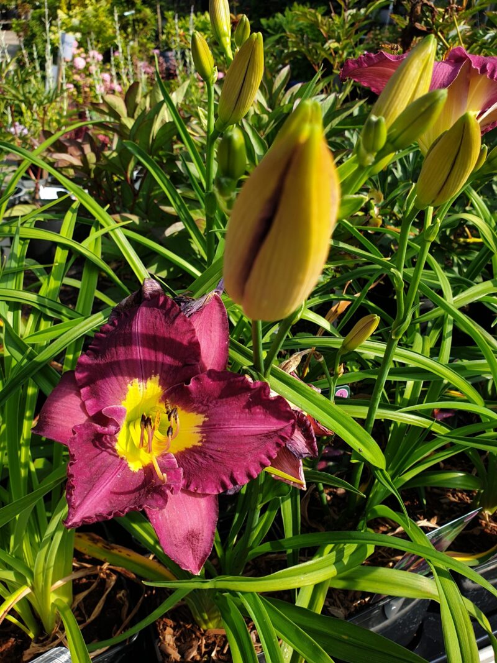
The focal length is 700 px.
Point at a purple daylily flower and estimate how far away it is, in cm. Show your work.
Location: (163, 422)
Opposite edges: (151, 279), (171, 557)
Span in pixels = √((171 - 151)² + (557 - 279)²) = 279 px
Real span ≈ 13.7 cm
Depth = focal length × real span / span in pixels = 700 × 13.7 / 279 = 34.4 cm
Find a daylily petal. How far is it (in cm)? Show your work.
Location: (227, 430)
Opposite edges: (184, 486), (268, 386)
Span in pixels = √((268 - 184)² + (486 - 386)²) = 131 px
Real span ≈ 6.3 cm
Depth = focal length × real span / span in pixels = 700 × 6.3 / 131 = 33.7 cm
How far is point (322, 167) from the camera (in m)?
0.221
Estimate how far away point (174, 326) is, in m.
0.344
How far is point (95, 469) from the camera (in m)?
0.333
